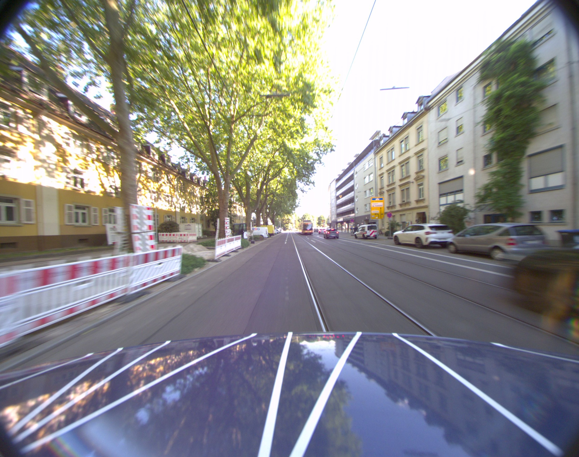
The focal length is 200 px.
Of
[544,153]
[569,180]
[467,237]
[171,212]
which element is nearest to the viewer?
[467,237]

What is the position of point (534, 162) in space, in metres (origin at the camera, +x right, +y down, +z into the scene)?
(15.36, -4.27, 12.79)

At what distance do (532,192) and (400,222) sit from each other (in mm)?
15689

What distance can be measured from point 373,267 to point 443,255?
19.5 feet

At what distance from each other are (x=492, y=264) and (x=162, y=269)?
12923 mm

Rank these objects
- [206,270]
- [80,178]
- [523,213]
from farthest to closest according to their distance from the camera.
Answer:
1. [80,178]
2. [523,213]
3. [206,270]

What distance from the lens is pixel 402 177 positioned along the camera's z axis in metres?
28.0

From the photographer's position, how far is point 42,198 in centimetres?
1406

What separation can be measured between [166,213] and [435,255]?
30544 mm

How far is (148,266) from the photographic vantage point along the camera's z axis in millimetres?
5358

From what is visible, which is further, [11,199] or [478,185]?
[478,185]

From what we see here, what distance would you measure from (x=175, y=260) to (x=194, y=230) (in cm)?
2546

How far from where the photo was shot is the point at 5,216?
1234cm

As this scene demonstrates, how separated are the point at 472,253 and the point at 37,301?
14437mm

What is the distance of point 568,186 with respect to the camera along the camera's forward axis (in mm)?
11278

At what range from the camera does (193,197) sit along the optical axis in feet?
122

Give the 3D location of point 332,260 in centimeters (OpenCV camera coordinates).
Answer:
(206, 147, 998)

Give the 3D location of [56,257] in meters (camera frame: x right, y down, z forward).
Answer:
(-13.72, 1.57, 11.90)

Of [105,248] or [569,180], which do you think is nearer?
[569,180]

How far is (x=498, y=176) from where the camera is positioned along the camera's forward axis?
13.6 meters

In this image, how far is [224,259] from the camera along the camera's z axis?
11817mm

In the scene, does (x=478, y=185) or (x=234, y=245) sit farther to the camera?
(x=478, y=185)

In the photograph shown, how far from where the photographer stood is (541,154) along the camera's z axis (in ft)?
40.8
